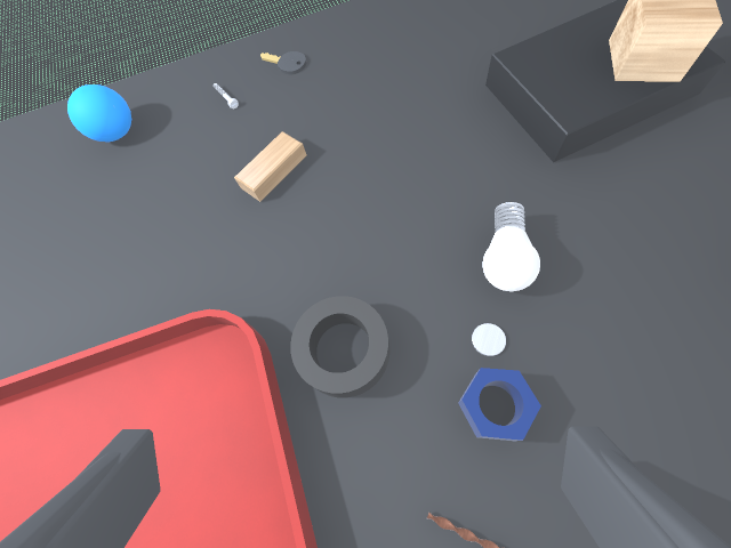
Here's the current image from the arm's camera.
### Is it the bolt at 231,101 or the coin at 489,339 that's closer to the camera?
coin

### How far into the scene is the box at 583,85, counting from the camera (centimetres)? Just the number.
26

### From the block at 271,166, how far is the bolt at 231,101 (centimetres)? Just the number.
8

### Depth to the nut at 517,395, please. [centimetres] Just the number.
20

